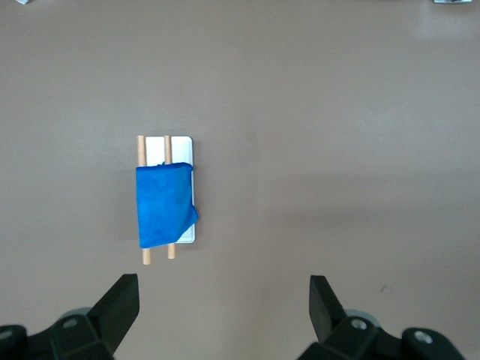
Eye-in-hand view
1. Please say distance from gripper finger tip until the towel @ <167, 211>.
approximately 41.1 centimeters
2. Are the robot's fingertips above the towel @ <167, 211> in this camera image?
no
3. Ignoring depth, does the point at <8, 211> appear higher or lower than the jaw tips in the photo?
higher
